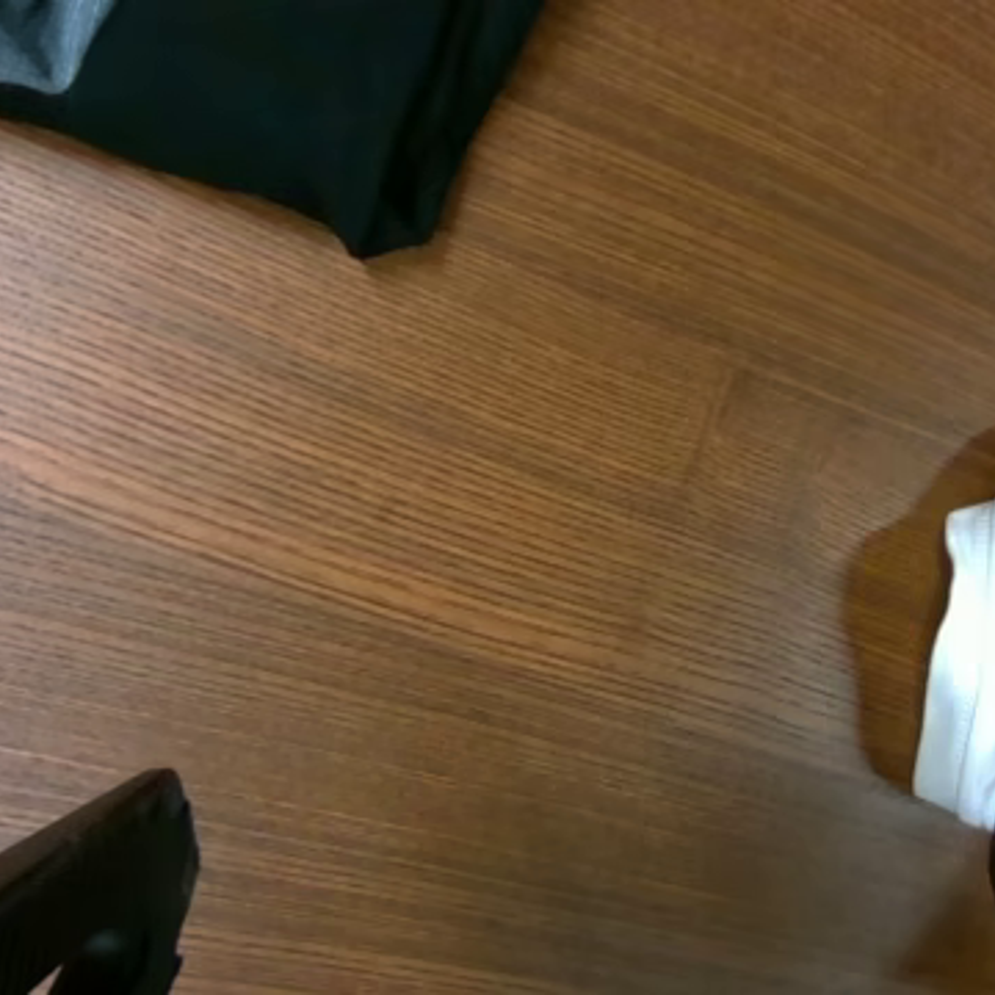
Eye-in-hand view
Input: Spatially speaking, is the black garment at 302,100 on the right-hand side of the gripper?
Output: No
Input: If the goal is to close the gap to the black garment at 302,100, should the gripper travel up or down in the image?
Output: Up
